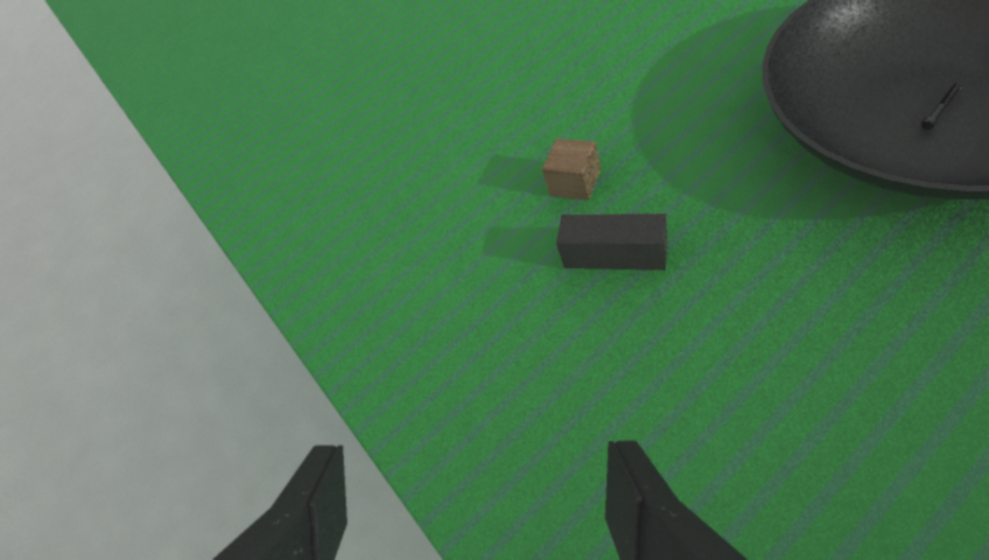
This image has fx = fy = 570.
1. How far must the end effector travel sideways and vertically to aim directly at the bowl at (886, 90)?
right by 23.2 cm / up by 12.7 cm
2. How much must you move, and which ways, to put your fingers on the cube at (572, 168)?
right by 5.5 cm / up by 8.4 cm / forward by 18.6 cm
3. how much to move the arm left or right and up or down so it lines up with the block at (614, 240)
right by 7.0 cm / up by 4.9 cm
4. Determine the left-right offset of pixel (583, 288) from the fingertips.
right by 5.9 cm
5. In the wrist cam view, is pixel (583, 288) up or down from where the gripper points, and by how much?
up by 2.1 cm
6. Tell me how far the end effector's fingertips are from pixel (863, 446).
17.2 cm
